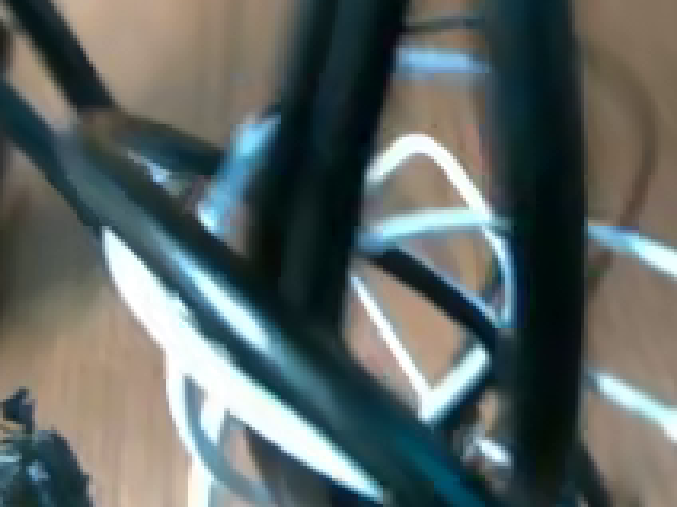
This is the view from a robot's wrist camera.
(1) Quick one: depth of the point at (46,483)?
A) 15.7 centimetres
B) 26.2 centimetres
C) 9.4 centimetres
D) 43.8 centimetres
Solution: C
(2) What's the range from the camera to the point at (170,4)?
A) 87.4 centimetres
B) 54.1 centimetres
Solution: B
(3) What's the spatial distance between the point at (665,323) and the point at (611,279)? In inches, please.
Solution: 1.0 inches
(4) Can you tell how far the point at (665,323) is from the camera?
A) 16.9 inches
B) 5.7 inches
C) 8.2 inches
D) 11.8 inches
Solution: D
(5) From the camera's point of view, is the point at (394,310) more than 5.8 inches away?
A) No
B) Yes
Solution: B
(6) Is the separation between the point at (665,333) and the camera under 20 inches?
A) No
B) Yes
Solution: B
